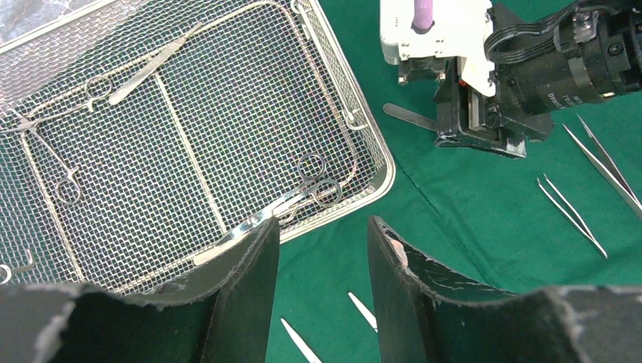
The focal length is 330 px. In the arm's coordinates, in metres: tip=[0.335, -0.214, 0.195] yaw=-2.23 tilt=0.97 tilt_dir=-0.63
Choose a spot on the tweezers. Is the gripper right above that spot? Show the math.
Tweezers: pixel (605, 165)
Spot straight below the gripper: (330, 217)
Error right in the image ≈ 0.270 m
Error up in the image ≈ 0.047 m
Image right, in the arm's axes = (cos(yaw), sin(yaw)) = (cos(-2.23), sin(-2.23)) = (-0.612, -0.790)
Image up, in the arm's axes = (-sin(yaw), cos(yaw)) = (0.790, -0.612)
Move = error right · image right + error up · image up = 0.270 · (-0.612, -0.790) + 0.047 · (0.790, -0.612) = (-0.128, -0.242) m
New position = tip + move = (0.335, -0.214) + (-0.128, -0.242) = (0.207, -0.456) m
Length of the move = √((-0.128)² + (-0.242)²) = 0.274 m
Lined up (within 0.02 m)? 0.274 ≥ 0.02, so no
